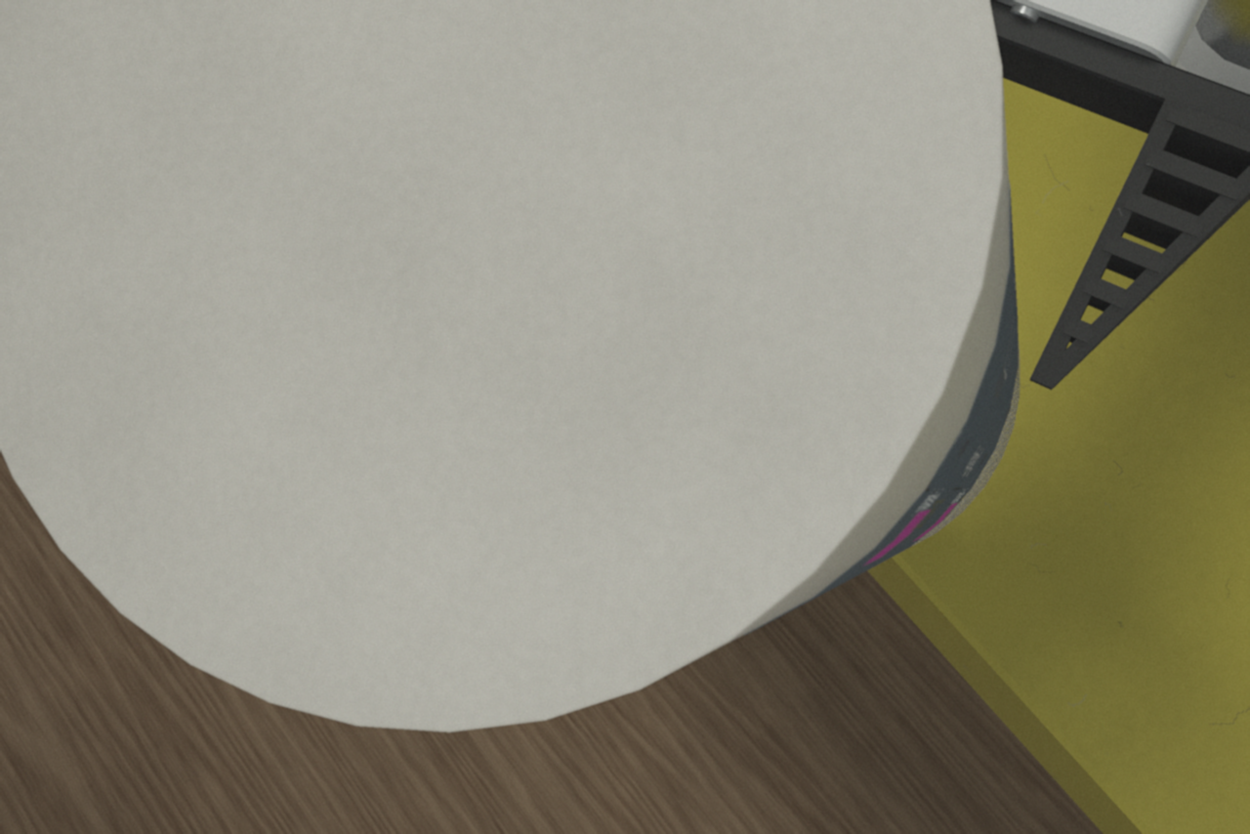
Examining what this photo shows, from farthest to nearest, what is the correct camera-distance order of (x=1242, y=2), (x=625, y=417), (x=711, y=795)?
(x=711, y=795) > (x=1242, y=2) > (x=625, y=417)

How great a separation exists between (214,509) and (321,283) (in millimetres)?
20

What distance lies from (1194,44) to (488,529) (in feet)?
1.621

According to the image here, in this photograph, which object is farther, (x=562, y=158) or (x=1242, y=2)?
(x=1242, y=2)

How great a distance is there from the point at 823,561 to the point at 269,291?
0.049 metres

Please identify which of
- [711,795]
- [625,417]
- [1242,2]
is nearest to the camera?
[625,417]

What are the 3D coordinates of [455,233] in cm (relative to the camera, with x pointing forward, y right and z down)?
(10.6, -1.3, -1.4)

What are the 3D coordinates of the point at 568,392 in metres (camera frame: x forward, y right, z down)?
(0.102, -0.004, -0.002)

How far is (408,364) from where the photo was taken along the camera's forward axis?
106mm

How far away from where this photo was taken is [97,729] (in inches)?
48.70

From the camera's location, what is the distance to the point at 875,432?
0.315 ft

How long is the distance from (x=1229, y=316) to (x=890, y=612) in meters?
0.818

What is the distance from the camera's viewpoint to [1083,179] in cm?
53.4

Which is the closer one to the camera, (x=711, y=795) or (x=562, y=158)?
(x=562, y=158)

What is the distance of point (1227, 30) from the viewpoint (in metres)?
0.507

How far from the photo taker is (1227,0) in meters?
0.500

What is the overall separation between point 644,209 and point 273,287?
0.101 ft

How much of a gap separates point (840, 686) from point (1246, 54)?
2.776ft

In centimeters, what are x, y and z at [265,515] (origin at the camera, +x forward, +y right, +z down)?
(10.9, -2.8, 0.8)

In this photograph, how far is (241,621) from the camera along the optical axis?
0.109m

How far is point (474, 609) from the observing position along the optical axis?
10.4 centimetres

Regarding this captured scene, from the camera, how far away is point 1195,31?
1.710 ft
